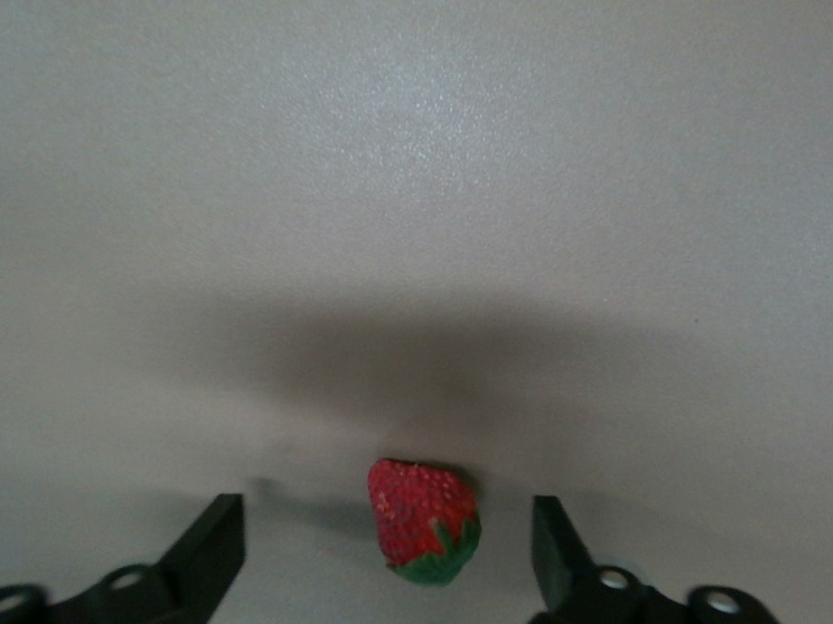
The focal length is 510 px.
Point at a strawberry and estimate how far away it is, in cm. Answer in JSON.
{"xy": [423, 503], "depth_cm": 14.3}
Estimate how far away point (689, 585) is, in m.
0.167
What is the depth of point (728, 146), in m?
0.142
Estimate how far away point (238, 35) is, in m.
0.138
